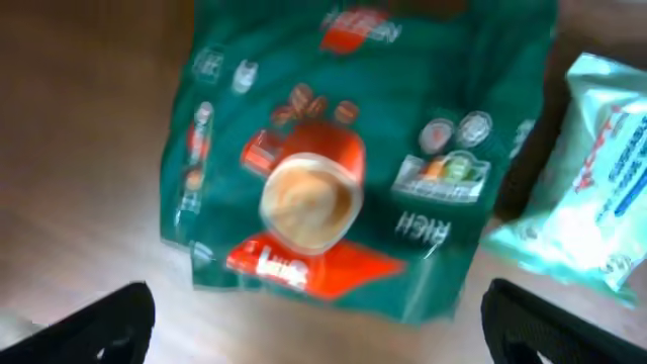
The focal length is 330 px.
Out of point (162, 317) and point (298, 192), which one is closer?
point (298, 192)

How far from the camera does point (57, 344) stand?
0.200 feet

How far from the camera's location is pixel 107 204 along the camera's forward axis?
1.052 ft

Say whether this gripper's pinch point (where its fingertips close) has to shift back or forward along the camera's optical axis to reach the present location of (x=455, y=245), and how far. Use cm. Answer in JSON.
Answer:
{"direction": "forward", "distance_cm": 5.4}

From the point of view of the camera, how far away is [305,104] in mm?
170

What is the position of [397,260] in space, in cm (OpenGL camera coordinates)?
(3.4, -3.6, -15.3)

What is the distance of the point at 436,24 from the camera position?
16.3 centimetres

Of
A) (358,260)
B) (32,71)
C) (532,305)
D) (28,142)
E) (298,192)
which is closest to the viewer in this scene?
(532,305)

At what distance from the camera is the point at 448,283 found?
0.16 metres

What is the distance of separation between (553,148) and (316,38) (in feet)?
0.52

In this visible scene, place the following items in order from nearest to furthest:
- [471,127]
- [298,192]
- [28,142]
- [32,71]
[471,127]
[298,192]
[32,71]
[28,142]

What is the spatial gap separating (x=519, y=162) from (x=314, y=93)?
0.463 feet

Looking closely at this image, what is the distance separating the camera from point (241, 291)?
0.31 metres

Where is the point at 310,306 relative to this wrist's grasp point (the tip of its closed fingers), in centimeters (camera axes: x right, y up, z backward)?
(-1.1, -7.6, -19.4)

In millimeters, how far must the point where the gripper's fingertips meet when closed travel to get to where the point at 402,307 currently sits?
78

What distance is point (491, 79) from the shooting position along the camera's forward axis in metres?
0.14

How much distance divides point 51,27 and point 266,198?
260mm

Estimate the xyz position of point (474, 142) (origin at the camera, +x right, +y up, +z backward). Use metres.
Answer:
(0.063, 0.017, -0.137)

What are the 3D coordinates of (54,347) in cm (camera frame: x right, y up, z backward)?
(-5.0, -3.0, -6.0)

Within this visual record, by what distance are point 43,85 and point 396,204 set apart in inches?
13.27

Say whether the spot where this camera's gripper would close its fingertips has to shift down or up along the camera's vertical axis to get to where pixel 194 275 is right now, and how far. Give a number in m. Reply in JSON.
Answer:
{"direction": "down", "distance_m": 0.035}

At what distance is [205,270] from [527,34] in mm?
230

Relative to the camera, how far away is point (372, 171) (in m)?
0.17

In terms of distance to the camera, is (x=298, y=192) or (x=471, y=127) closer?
(x=471, y=127)

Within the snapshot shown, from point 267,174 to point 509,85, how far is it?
0.410 feet

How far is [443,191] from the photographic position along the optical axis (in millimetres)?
144

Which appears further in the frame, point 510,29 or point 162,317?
point 162,317
